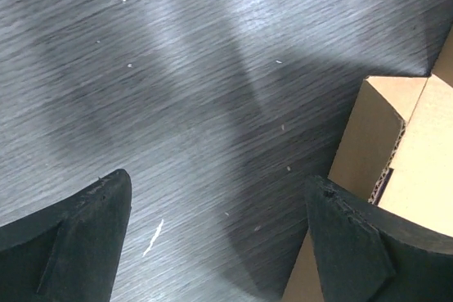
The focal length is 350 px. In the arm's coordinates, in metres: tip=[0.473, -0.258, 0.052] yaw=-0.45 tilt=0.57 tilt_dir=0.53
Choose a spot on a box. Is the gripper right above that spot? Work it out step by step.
Box: at (452, 155)
Spot straight below the gripper: (197, 146)
Gap right in the image ≈ 0.155 m
Gap up in the image ≈ -0.023 m
Image right, in the arm's axes = (cos(yaw), sin(yaw)) = (cos(-0.45), sin(-0.45)) = (0.900, -0.435)
Image up, in the arm's axes = (-sin(yaw), cos(yaw)) = (0.435, 0.900)
Move = gap right × image right + gap up × image up = 0.155 × (0.900, -0.435) + (-0.023) × (0.435, 0.900) = (0.129, -0.088) m
Target = tip + move = (0.473, -0.258) + (0.129, -0.088) = (0.602, -0.346) m
Distance to move = √(0.129² + (-0.088)²) = 0.156 m
Lined up (within 0.02 m)? 0.156 ≥ 0.02, so no
